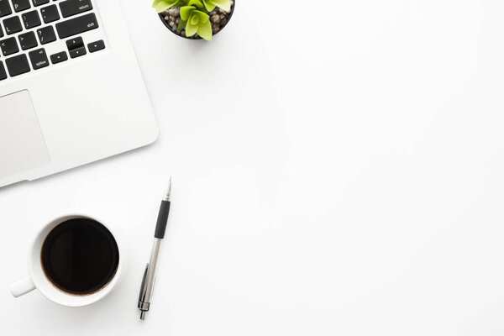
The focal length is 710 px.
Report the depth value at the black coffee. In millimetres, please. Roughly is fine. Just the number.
687
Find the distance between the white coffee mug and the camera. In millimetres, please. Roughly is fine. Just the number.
658
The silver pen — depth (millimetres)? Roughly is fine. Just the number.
696
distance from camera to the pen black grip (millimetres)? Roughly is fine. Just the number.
694
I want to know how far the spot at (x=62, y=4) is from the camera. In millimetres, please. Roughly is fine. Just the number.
662
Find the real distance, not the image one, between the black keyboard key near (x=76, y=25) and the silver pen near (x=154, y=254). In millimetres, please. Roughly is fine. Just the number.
232
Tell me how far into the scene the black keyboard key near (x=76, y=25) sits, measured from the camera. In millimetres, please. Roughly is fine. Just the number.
664
